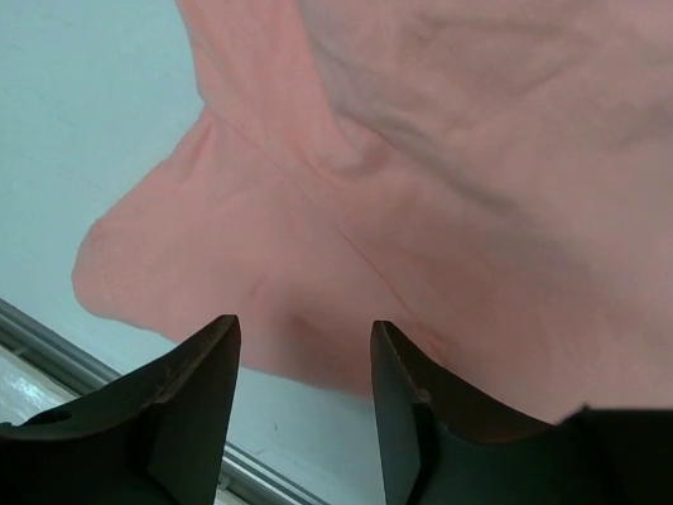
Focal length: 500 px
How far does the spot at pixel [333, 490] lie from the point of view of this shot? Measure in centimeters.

It's about 23.2 centimeters away.

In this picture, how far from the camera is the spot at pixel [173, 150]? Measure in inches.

Around 8.3 inches.

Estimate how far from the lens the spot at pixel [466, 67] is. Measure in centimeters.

Maybe 16.5 centimeters.

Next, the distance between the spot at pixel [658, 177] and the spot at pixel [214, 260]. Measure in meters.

Straight line: 0.168 meters.

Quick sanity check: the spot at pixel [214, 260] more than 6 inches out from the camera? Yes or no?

Yes.

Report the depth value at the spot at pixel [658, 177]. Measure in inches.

Its depth is about 6.1 inches.

